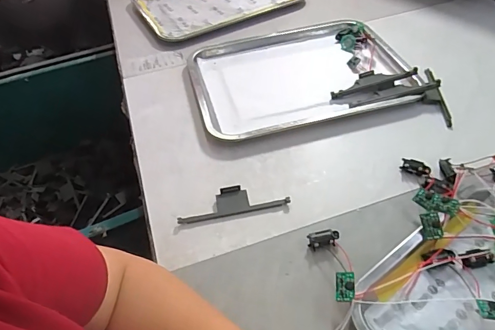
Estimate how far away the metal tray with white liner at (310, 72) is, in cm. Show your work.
Edges: (198, 105), (403, 59)
Physical size ≈ 36.5 cm
Size in pixels = √((403 - 198)² + (105 - 59)²) = 210 px
Focal length ≈ 380 px
Depth = focal length · physical size / size in pixels = 380 · 36.5 / 210 = 66.0 cm
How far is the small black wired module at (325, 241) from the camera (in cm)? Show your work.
Edges: (307, 244), (339, 236)
Physical size ≈ 3.7 cm
Size in pixels = √((339 - 307)² + (244 - 236)²) = 33 px
Depth = focal length · physical size / size in pixels = 380 · 3.7 / 33 = 42.6 cm
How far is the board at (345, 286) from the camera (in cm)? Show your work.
Edges: (345, 271), (345, 302)
Physical size ≈ 3.0 cm
Size in pixels = 302 - 271 = 31 px
Depth = focal length · physical size / size in pixels = 380 · 3.0 / 31 = 36.8 cm
